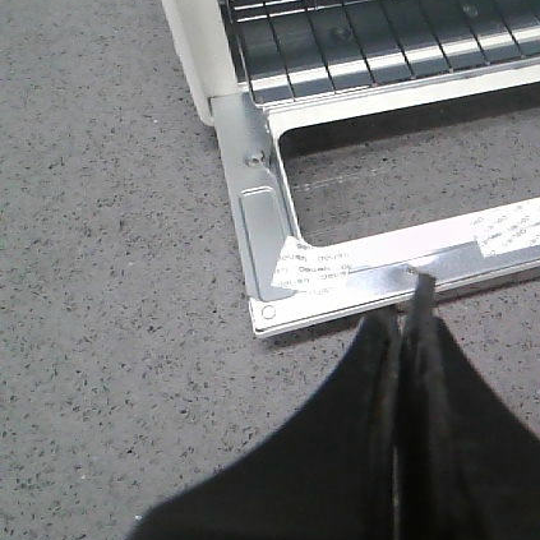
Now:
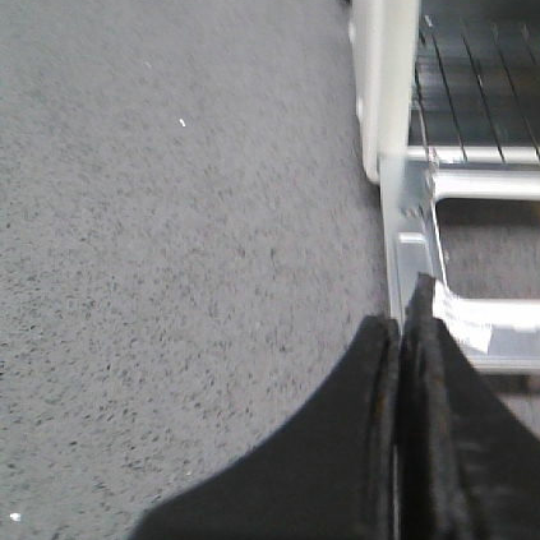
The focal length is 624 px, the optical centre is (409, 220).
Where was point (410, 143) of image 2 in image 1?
[239, 78]
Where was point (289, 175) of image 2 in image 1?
[124, 128]
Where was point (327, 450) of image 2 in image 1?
on the gripper
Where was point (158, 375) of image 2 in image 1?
[29, 388]
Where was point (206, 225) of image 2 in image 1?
[43, 208]
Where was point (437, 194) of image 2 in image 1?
[278, 133]
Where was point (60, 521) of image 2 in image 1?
out of view
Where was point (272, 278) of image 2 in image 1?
[127, 254]
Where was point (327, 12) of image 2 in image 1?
out of view
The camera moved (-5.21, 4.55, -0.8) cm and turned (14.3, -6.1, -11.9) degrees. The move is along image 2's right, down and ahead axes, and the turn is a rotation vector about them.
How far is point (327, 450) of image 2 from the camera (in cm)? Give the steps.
Same point in image 1: it moves with the camera, so can't triangulate
Depth: about 7.2 cm
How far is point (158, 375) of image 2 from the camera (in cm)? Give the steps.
Same point in image 1: (29, 388)
Lens distortion: small
Without the rotation = (29, 388) rotated by (-14.3, 6.1, 11.9) degrees = (45, 471)
Parallax in x = 45 - 158 = -113 px
Pixels from centre = 45 - 409 = -364 px
Depth = (focal length * move right - pixels from centre * move ahead) / parallax = (624 * (-5.21) - (-364) * (-0.8)) / (-113) = (-3251.04 - 291.2) / (-113) = -3542.24 / (-113) = 31.3 cm
